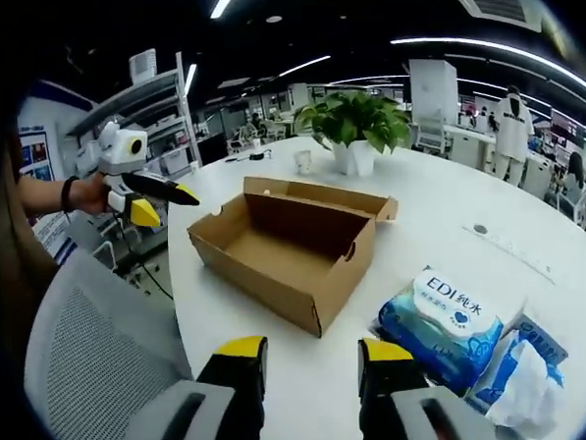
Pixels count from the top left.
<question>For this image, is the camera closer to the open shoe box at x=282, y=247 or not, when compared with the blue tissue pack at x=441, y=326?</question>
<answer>no</answer>
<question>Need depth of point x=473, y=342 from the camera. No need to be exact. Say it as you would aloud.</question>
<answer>eleven centimetres</answer>
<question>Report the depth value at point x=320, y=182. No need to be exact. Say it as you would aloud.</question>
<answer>sixty-eight centimetres</answer>
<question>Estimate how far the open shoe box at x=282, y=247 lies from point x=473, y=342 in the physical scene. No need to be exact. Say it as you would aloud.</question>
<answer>thirty-four centimetres</answer>
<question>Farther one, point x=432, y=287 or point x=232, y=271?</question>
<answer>point x=232, y=271</answer>
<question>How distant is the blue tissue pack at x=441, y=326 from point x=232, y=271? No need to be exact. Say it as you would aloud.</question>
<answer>twenty-eight centimetres</answer>
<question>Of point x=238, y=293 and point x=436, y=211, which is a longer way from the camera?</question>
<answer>point x=436, y=211</answer>
